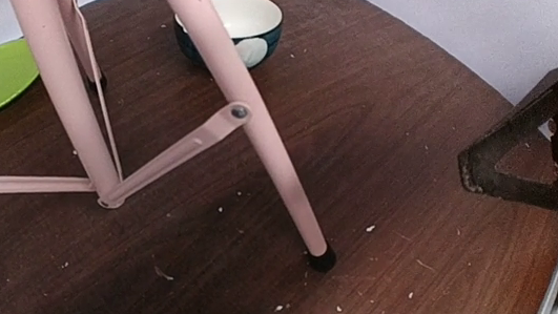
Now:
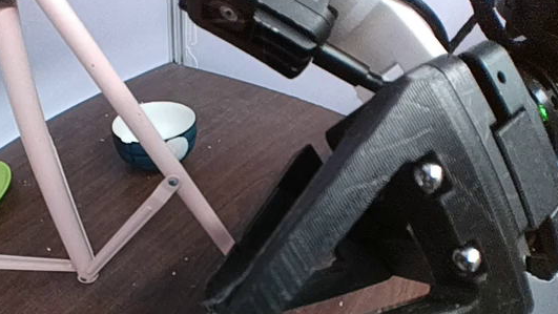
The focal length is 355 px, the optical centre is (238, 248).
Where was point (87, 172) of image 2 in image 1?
[138, 62]
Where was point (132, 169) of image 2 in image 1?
[193, 66]
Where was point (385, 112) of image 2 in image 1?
moved
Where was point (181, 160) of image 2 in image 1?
[254, 67]
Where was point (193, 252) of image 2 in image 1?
[250, 186]
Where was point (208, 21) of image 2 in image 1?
moved
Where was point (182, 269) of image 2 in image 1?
[231, 206]
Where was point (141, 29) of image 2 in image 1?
out of view
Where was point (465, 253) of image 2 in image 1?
out of view
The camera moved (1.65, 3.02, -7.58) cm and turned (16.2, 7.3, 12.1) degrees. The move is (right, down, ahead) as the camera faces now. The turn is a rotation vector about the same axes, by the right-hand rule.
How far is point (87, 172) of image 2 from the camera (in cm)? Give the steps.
Match in image 1: (138, 62)
Lens distortion: too large to triangulate
Depth by eye ≈ 45.4 cm
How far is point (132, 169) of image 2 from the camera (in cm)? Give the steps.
Match in image 1: (193, 66)
Lens distortion: too large to triangulate
Depth by eye ≈ 46.1 cm
